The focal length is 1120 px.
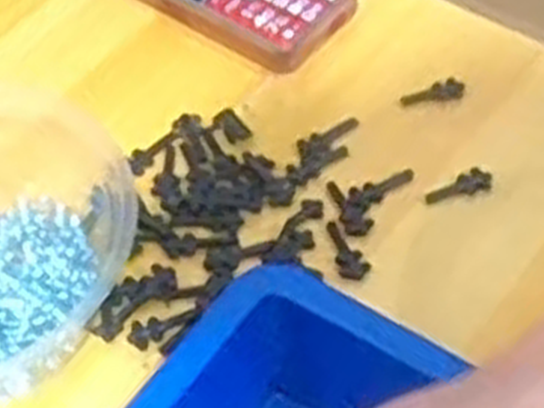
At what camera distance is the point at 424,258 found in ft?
1.463

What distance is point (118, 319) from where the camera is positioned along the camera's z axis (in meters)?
0.428

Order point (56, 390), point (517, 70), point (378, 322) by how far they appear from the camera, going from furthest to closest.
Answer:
point (517, 70) → point (56, 390) → point (378, 322)

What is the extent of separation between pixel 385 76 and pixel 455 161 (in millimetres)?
58

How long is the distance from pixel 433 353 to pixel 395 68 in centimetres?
19.6

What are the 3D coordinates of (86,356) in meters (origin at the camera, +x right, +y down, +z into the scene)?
(-0.070, 0.057, 0.418)

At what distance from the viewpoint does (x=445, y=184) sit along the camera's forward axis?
46.8 cm

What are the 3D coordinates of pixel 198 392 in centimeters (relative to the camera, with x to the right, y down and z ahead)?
(-2.4, 6.2, 36.6)

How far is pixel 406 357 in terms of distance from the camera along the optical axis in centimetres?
34.9

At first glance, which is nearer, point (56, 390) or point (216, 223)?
point (56, 390)

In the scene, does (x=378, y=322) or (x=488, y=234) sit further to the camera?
(x=488, y=234)

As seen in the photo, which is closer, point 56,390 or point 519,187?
point 56,390

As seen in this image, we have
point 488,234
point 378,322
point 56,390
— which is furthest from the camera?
point 488,234

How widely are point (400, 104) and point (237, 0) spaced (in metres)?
0.090

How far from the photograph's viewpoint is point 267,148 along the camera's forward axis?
48.1 centimetres

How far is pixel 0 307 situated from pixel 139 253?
64 millimetres

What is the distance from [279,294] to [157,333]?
77mm

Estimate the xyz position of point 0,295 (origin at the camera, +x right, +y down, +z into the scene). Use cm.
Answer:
(-10.0, 3.4, 40.9)

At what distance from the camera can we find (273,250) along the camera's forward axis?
445 mm

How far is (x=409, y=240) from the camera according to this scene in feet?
1.481

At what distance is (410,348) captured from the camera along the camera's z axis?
350 millimetres

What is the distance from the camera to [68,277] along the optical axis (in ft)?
1.359

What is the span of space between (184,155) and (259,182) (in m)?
0.037
